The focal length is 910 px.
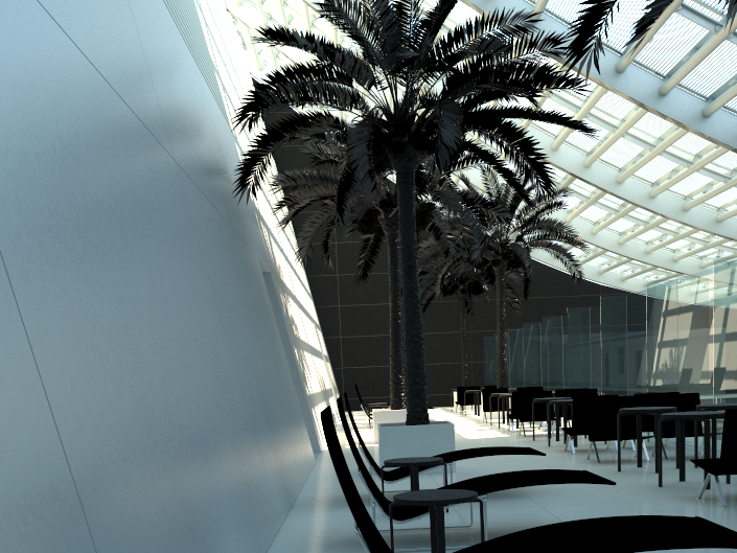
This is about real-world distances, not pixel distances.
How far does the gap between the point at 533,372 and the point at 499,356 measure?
120cm

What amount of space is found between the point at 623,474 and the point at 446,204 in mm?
7190

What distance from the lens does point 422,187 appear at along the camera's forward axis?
15009mm

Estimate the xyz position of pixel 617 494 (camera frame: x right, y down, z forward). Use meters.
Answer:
(2.52, 2.16, 8.95)

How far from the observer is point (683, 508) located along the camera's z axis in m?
7.87

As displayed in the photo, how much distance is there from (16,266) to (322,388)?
2055cm

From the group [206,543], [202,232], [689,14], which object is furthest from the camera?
[689,14]

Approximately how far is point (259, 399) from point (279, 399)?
6.86ft

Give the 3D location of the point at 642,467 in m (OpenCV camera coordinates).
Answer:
(3.49, 2.38, 11.31)

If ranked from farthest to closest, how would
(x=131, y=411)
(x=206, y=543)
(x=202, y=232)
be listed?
(x=202, y=232) > (x=206, y=543) > (x=131, y=411)

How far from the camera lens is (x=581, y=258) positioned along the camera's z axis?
3713 centimetres

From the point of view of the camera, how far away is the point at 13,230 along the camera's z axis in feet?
11.1

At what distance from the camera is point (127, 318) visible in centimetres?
467

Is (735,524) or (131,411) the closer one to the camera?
(131,411)

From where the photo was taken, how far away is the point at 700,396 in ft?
45.0

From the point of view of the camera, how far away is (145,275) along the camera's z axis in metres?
5.48

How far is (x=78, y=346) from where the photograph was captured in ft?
12.1

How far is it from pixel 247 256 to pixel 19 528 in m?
10.2

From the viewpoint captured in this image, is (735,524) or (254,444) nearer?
(735,524)

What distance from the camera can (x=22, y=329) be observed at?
123 inches

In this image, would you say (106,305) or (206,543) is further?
(206,543)

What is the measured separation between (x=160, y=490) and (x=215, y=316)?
12.3 feet

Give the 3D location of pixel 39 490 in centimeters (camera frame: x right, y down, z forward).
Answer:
(-102, 65, 277)
